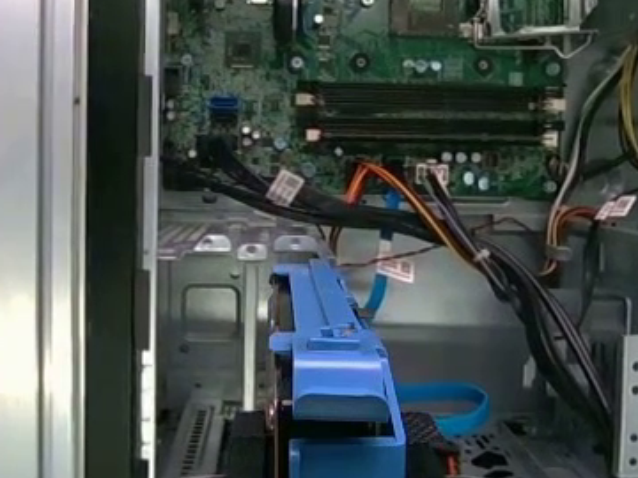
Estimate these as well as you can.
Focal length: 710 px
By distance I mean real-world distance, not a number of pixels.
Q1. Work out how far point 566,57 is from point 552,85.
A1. Roughly 0.8 inches.

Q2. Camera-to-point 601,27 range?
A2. 15.6 inches.

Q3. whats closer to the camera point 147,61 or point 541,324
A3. Pretty sure it's point 147,61.

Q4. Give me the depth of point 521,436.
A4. 18.0 inches or so.

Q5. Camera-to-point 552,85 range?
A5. 17.0 inches, roughly.

